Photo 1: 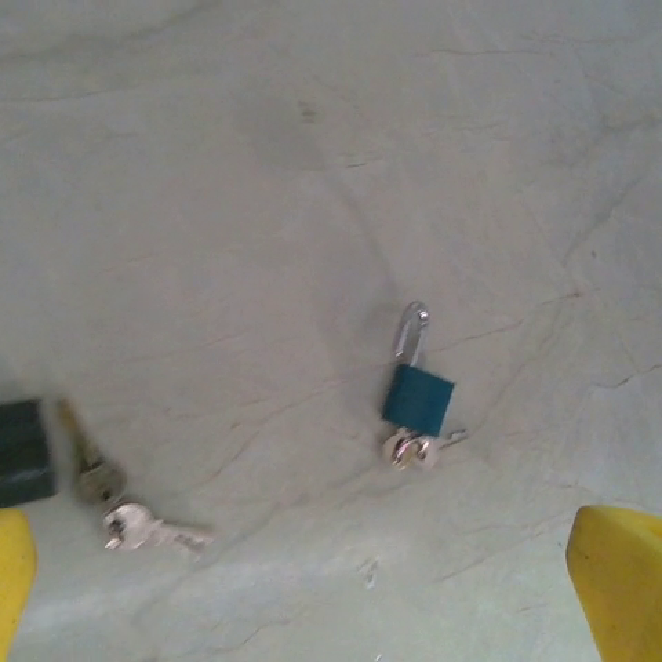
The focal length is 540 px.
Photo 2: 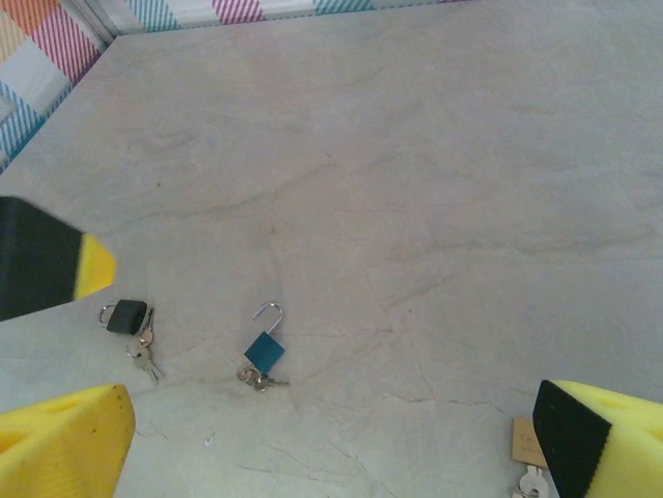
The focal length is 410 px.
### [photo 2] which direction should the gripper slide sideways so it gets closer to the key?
left

